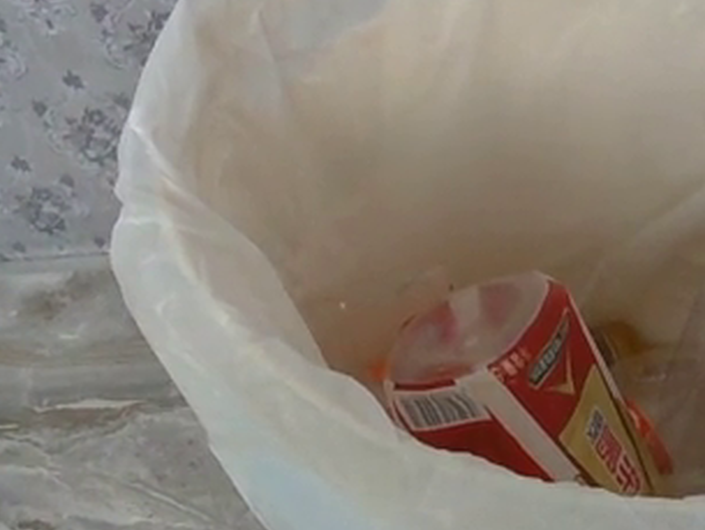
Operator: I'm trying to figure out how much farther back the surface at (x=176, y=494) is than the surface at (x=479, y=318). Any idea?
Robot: 164 millimetres.
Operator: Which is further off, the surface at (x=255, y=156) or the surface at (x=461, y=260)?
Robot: The surface at (x=461, y=260).
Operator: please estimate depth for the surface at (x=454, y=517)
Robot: 196 millimetres.
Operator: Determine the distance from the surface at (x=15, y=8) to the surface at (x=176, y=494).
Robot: 290 millimetres.
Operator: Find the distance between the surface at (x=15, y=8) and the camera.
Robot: 483 millimetres.
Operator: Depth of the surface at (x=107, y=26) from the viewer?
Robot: 495 millimetres.
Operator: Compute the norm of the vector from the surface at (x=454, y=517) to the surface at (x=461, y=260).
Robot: 289 millimetres.
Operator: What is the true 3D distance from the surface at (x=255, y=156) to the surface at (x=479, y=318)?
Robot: 105 millimetres.
